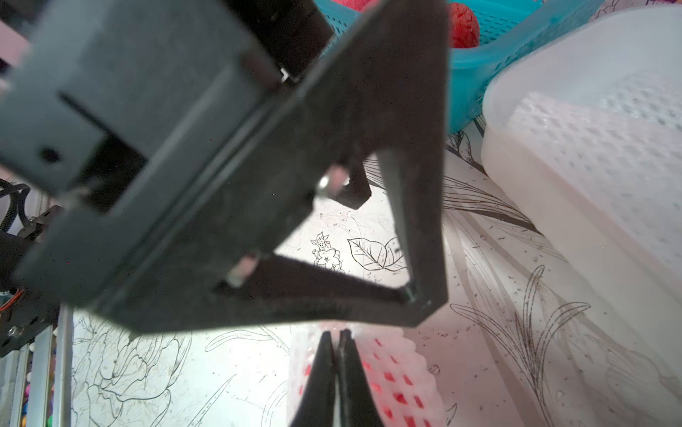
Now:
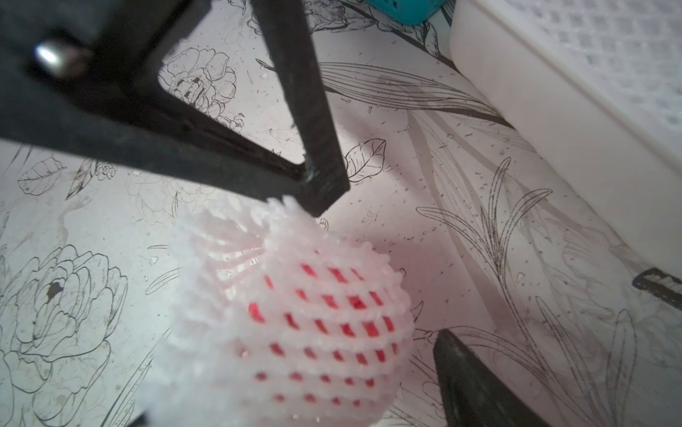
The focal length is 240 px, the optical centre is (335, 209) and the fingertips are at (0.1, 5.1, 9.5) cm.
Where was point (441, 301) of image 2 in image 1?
[475, 407]
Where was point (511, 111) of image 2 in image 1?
[542, 225]
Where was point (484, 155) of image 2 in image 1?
[517, 260]
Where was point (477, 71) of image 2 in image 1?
[509, 186]
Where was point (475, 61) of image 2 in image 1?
[505, 176]
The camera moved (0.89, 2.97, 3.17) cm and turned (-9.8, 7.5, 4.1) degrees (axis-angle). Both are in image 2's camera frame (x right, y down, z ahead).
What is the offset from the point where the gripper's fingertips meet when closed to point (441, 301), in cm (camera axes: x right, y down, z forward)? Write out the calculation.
In image 1: (475, 407)
Lens distortion: small, but non-square pixels can throw off triangulation
Depth: about 14.9 cm
Right of the camera: about 6.6 cm
Down from the camera: about 5.3 cm
From the fingertips = (right, down, depth) - fingertips = (6.6, 5.3, 14.9) - (0.1, 5.1, 9.5) = (6.5, 0.2, 5.4) cm
Would closing now pinch that exact spot? no
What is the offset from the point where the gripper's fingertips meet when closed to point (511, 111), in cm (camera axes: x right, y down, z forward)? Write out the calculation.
In image 1: (542, 225)
Lens distortion: small, but non-square pixels can throw off triangulation
Depth: about 15.9 cm
Right of the camera: about 11.7 cm
Down from the camera: about -6.1 cm
From the fingertips = (right, down, depth) - fingertips = (11.7, -6.1, 15.9) - (0.1, 5.1, 9.5) = (11.6, -11.2, 6.4) cm
Would closing now pinch that exact spot? no
